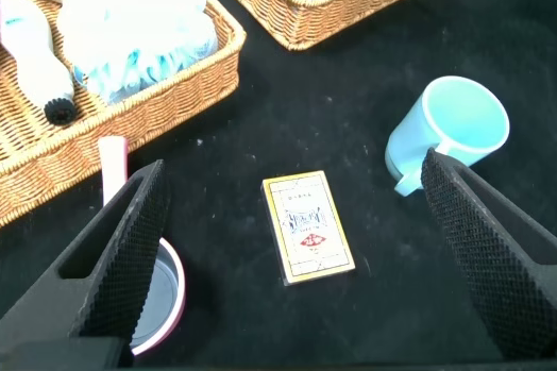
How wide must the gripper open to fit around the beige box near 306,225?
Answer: 2.5 inches
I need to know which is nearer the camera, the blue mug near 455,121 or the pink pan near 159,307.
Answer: the pink pan
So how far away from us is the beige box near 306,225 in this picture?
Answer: 12.2 inches
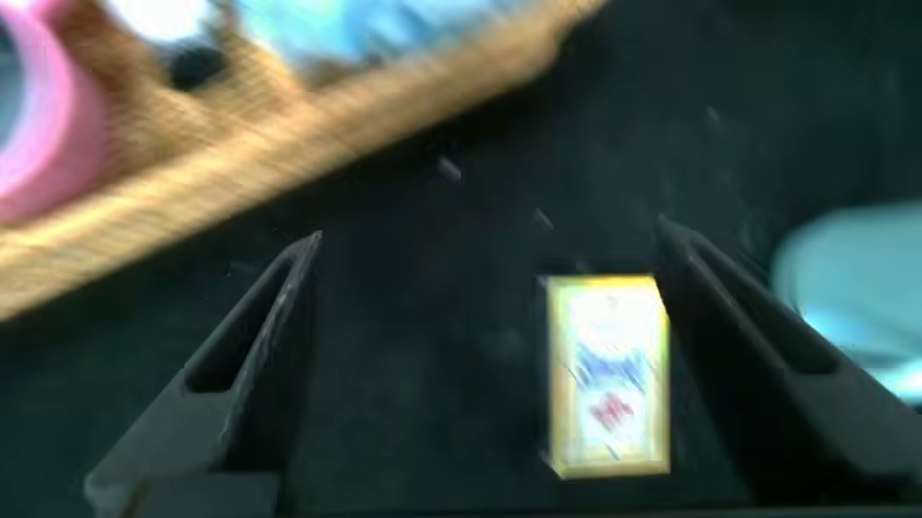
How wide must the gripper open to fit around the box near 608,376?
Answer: 2.6 inches
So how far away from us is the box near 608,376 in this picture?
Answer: 9.4 inches
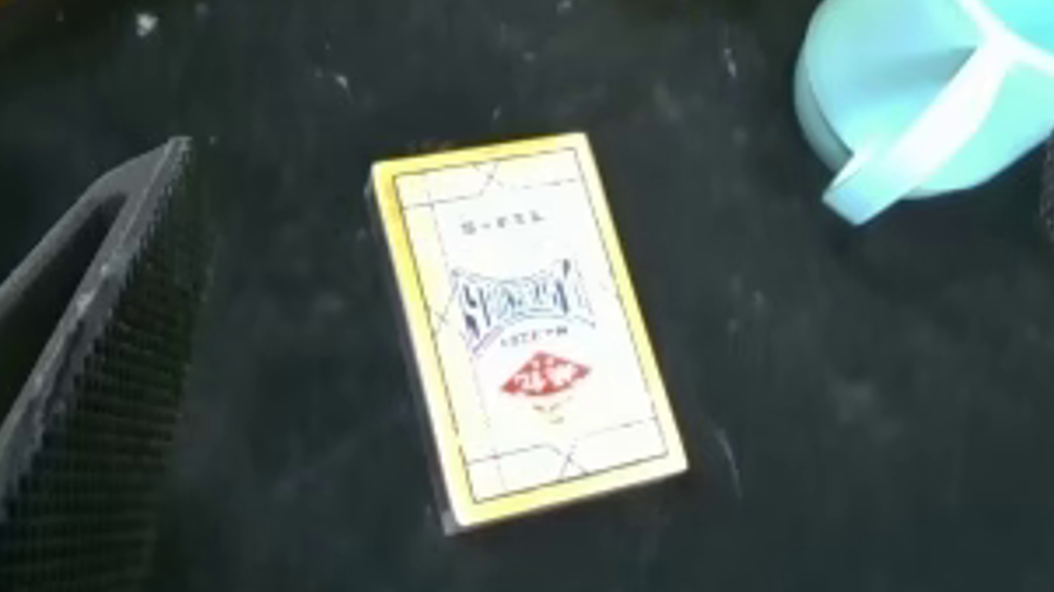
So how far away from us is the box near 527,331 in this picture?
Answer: 11.5 inches
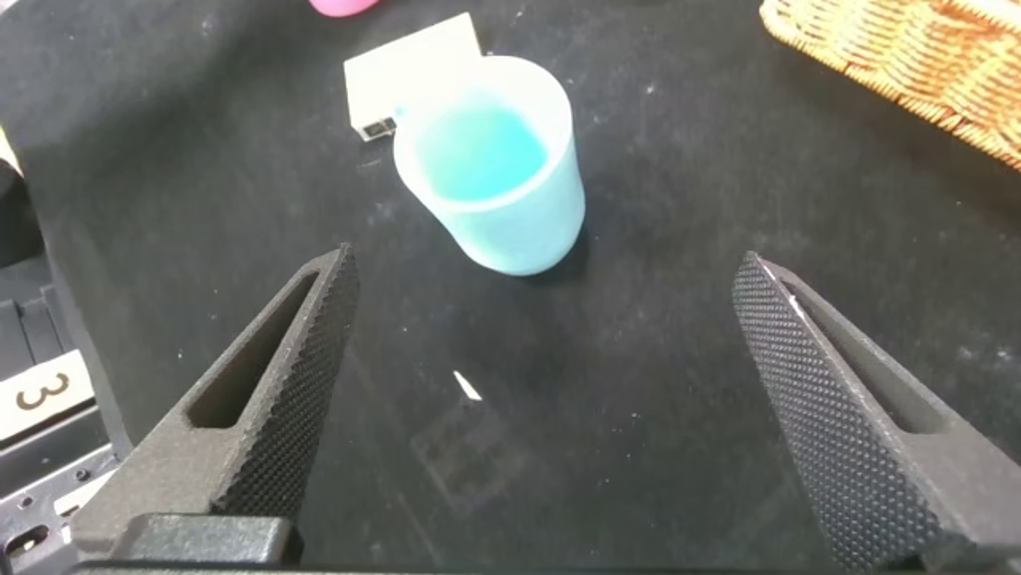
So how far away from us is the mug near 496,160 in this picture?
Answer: 10.7 inches
